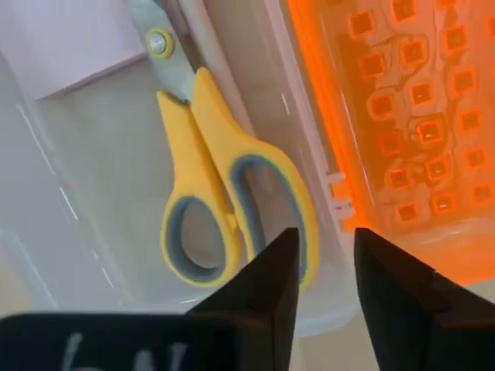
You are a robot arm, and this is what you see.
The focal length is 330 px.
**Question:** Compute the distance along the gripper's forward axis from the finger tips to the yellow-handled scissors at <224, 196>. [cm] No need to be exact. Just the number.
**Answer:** 4

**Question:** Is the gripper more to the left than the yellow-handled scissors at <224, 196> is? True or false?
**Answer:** False

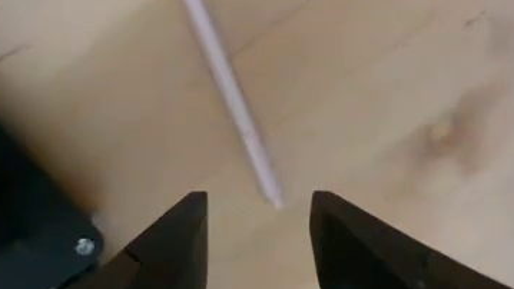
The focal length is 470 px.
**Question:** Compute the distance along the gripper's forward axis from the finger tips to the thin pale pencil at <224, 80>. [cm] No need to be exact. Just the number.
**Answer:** 14

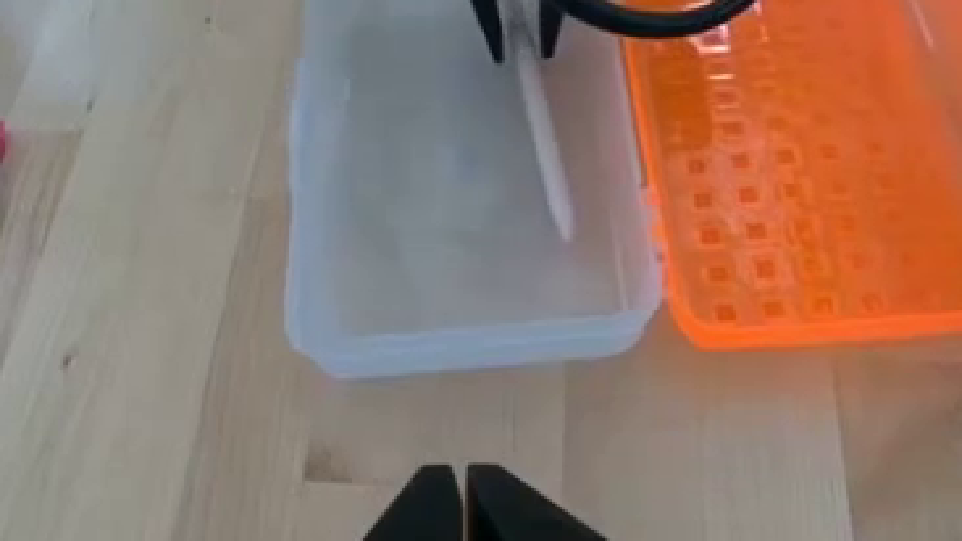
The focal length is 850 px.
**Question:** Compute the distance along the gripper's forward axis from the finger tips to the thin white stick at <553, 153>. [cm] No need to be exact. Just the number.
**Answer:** 27

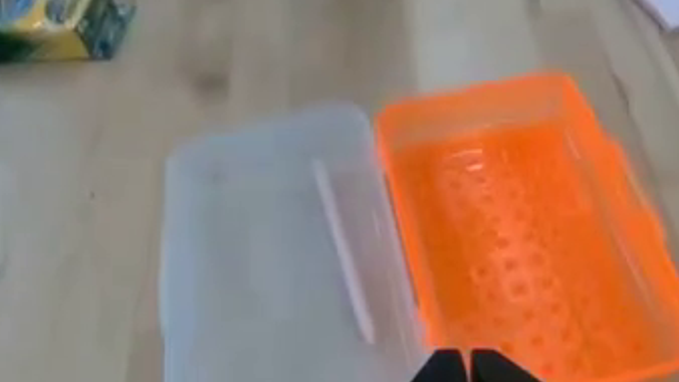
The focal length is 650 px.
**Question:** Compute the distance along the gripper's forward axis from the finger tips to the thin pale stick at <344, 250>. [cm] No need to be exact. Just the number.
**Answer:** 28

